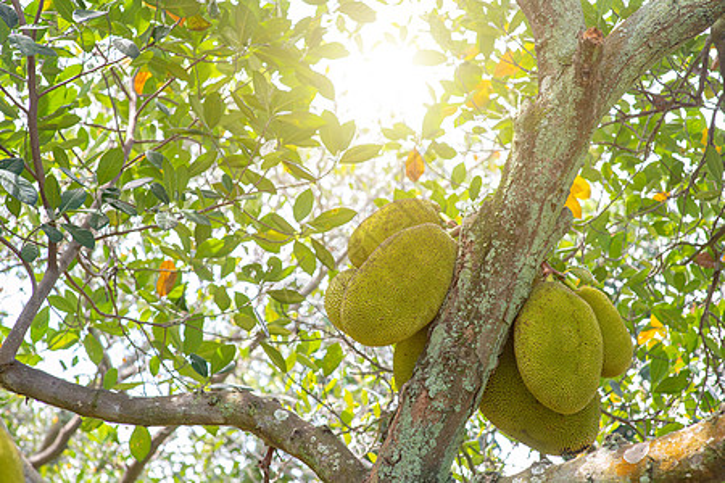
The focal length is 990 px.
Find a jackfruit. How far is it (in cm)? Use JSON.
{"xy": [558, 348], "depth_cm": 250.6}
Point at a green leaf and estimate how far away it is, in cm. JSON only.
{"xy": [332, 219], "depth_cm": 290.6}
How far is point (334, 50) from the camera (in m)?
2.956
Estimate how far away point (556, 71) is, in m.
2.503
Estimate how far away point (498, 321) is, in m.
2.388
